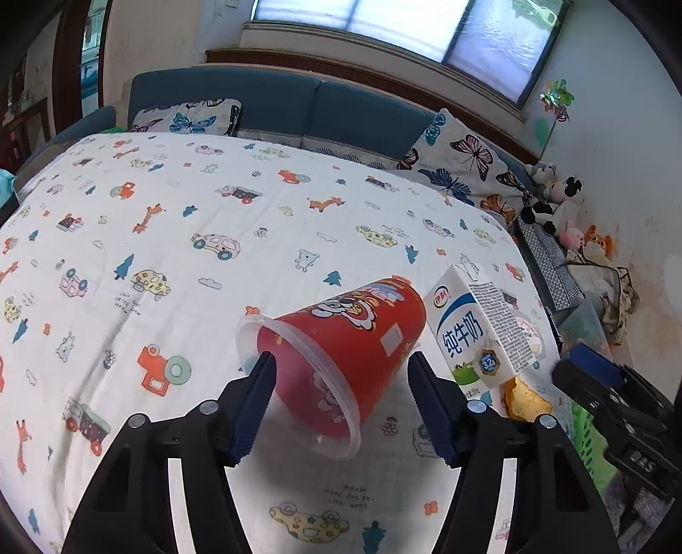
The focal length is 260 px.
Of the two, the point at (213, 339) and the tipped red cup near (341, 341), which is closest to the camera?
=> tipped red cup near (341, 341)
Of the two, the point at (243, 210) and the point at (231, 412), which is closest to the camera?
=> point at (231, 412)
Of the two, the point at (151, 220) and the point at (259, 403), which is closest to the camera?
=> point at (259, 403)
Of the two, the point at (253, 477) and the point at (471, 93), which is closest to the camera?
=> point at (253, 477)
